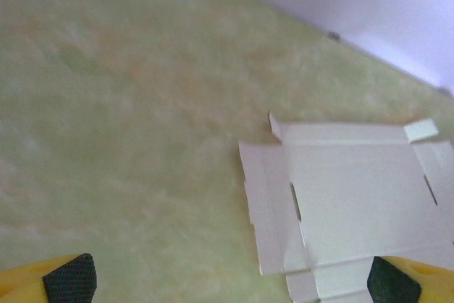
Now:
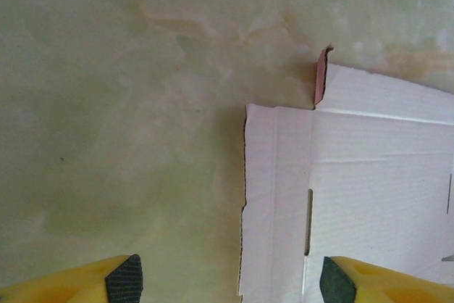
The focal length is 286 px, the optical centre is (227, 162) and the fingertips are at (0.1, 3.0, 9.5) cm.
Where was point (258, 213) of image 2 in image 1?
[258, 193]
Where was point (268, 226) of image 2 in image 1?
[267, 201]
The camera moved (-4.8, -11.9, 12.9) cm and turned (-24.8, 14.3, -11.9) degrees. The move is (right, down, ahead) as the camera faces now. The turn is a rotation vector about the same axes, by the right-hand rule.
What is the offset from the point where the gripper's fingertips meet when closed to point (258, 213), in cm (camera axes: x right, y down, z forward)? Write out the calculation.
Match in image 1: (258, 193)
Lens distortion: small
Without the rotation = (258, 193) rotated by (24.8, -14.3, 11.9) degrees = (191, 64)
Disparity in y = 64 - 213 = -149 px
Pixels from centre = 64 - 162 = -98 px
Depth = (focal length × move down - pixels from centre × move ahead) / disparity = (286 × (-11.9) - (-98) × 12.9) / (-149) = (-3403.4 - (-1264.2)) / (-149) = -2139.2 / (-149) = 14.4 cm
Right of the camera = (x - centre x) × depth / focal length = (258 - 227) × 14.4 / 286 = 1.6 cm
Down from the camera = (y - centre y) × depth / focal length = (213 - 162) × 14.4 / 286 = 2.6 cm
From the fingertips = (right, down, depth) - fingertips = (1.6, 2.6, 14.4) - (0.1, 3.0, 9.5) = (1.5, -0.4, 4.9) cm
Between the fingers? no
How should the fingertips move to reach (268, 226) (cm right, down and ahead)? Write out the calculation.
Match in image 1: (267, 201)
Lens distortion: small
Without the rotation = (267, 201) rotated by (24.8, -14.3, 11.9) degrees = (199, 75)
Disparity in y = 75 - 226 = -151 px
Pixels from centre = 75 - 162 = -87 px
Depth = (focal length × move down - pixels from centre × move ahead) / disparity = (286 × (-11.9) - (-87) × 12.9) / (-151) = (-3403.4 - (-1122.3)) / (-151) = -2281.1 / (-151) = 15.1 cm
Right of the camera = (x - centre x) × depth / focal length = (268 - 227) × 15.1 / 286 = 2.2 cm
Down from the camera = (y - centre y) × depth / focal length = (226 - 162) × 15.1 / 286 = 3.4 cm
From the fingertips = (right, down, depth) - fingertips = (2.2, 3.4, 15.1) - (0.1, 3.0, 9.5) = (2.1, 0.4, 5.6) cm
Between the fingers? no
